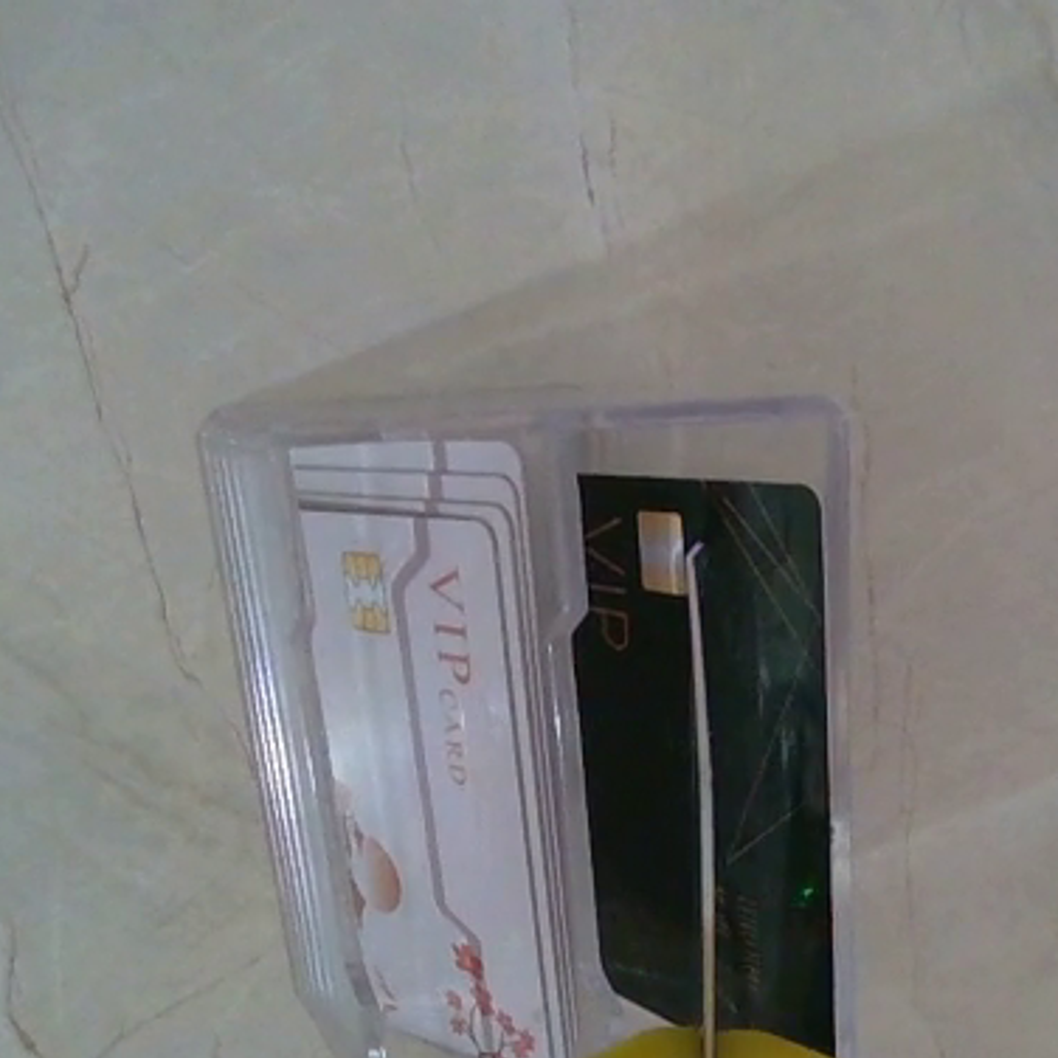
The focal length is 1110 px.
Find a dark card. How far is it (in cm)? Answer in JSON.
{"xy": [758, 533], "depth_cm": 12.9}
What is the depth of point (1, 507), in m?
0.168
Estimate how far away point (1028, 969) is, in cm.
23.1
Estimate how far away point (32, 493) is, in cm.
16.8
